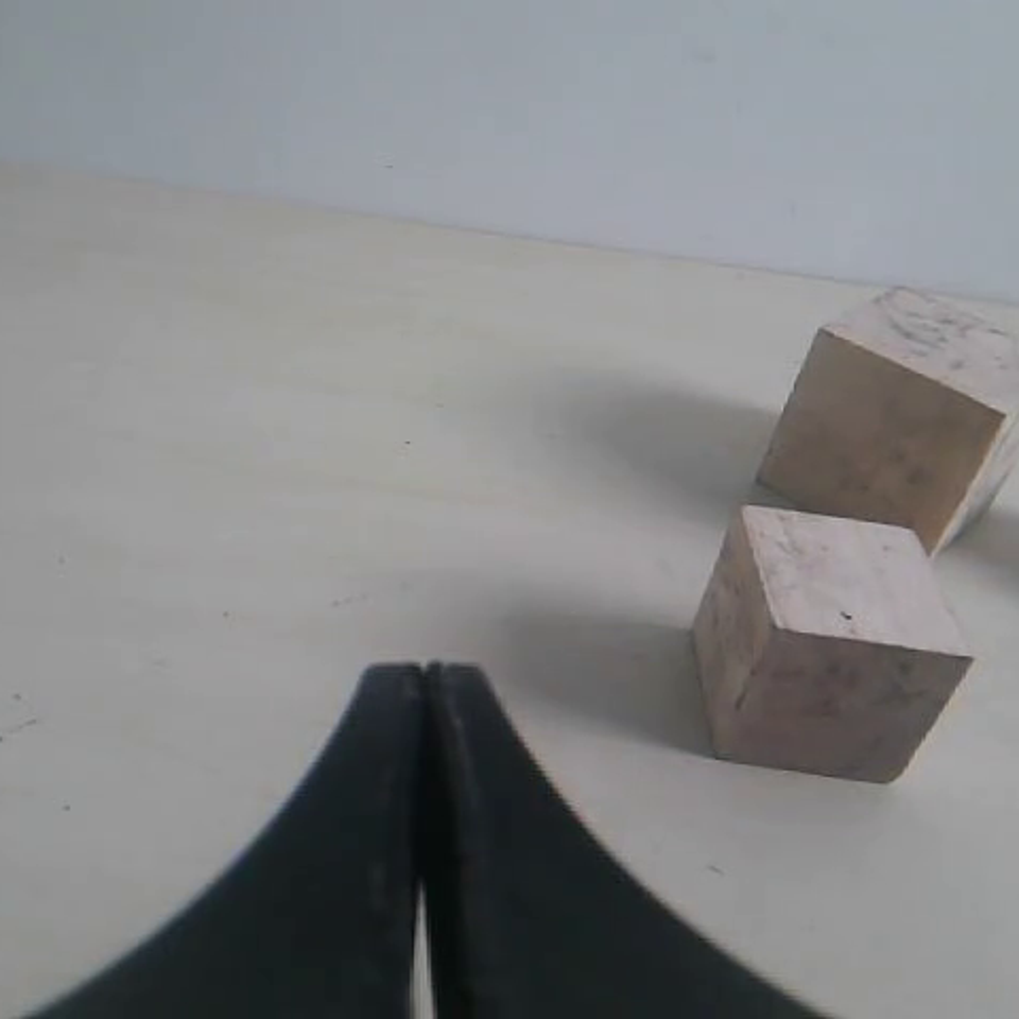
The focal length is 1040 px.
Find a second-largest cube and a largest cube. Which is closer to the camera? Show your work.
Second-largest cube: at (826, 642), depth ≈ 30.0 cm
Largest cube: at (911, 415), depth ≈ 40.6 cm
Depths: 30.0 < 40.6
Closer to the camera: second-largest cube
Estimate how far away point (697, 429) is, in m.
0.499
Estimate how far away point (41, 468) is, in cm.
42.6
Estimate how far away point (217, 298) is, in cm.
56.0
